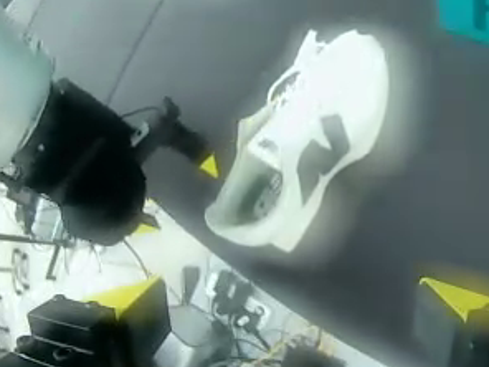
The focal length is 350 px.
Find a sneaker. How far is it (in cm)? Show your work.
Pixel: (319, 119)
Endpoints: (227, 238), (378, 41)
Size in the image = sqrt((378 - 227)**2 + (238 - 41)**2) = 248 px
Actual size ~ 28.3 cm
Distance from the camera = focal length * actual size / size in the image = 350 * 28.3 / 248 = 39.9 cm
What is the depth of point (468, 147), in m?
0.362
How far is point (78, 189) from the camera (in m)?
0.208
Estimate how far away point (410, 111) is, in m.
0.401
